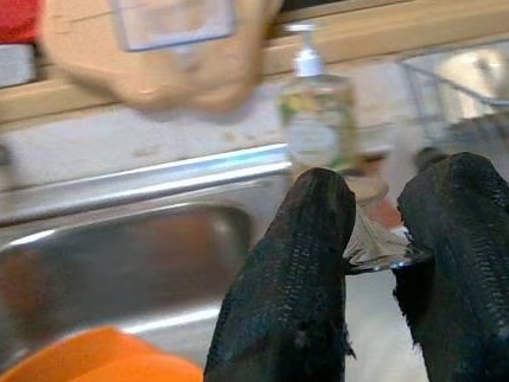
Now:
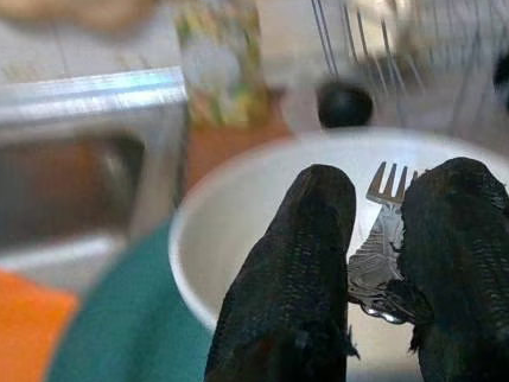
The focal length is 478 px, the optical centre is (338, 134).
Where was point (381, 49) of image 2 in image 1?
[476, 112]
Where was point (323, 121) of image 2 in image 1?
hidden
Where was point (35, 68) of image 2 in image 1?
[158, 149]
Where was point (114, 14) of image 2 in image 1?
[224, 98]
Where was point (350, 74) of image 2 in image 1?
[447, 138]
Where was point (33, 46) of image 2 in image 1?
[157, 131]
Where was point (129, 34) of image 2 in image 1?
[237, 114]
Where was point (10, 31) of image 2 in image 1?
[139, 119]
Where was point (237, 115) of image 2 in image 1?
hidden
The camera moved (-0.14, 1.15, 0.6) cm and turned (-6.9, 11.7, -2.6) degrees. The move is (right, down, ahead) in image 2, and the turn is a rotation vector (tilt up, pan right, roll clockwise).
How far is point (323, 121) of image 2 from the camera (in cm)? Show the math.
In image 1: hidden, so can't triangulate
Depth by eye ≈ 39.1 cm
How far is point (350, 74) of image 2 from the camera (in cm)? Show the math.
In image 1: (447, 138)
Lens distortion: small
Without the rotation = (447, 138) rotated by (6.9, -11.7, 2.6) degrees = (349, 83)
Disparity in y = 83 - 74 = 9 px, too small to triangulate
Depth by eye ≈ 52.0 cm
